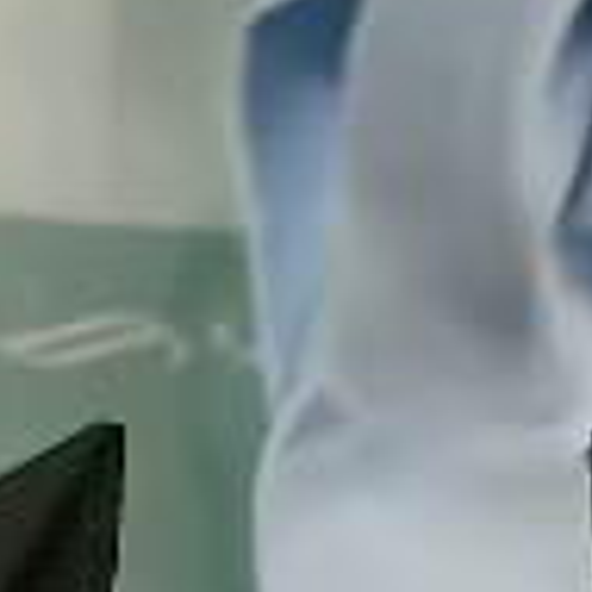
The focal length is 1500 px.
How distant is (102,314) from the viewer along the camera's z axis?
8.54 inches

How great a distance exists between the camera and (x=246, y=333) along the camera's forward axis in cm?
22.2

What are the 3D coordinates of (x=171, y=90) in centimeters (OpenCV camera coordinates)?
(-1.7, -2.8, 20.6)

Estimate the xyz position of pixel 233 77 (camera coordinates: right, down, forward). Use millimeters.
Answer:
(-9, -30, 207)

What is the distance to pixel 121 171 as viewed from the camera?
20.9cm

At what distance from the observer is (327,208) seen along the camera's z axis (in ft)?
0.712

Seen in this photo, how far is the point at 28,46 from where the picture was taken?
20.0cm

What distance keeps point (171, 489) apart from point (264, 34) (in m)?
0.071

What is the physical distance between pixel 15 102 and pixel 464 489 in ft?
0.304

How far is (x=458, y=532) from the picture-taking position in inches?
9.51

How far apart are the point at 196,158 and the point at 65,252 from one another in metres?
0.023

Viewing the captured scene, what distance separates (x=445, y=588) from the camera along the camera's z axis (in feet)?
0.804

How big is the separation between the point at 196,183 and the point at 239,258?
0.043 feet

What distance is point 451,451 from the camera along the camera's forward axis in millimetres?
235

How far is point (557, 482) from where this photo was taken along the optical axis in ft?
0.785

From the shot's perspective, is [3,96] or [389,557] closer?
[3,96]

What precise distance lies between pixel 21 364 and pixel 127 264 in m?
0.021

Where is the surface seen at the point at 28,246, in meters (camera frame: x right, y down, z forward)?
(-0.037, -0.007, 0.211)

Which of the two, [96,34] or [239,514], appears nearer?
[96,34]

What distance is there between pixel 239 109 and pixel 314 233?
0.022 meters
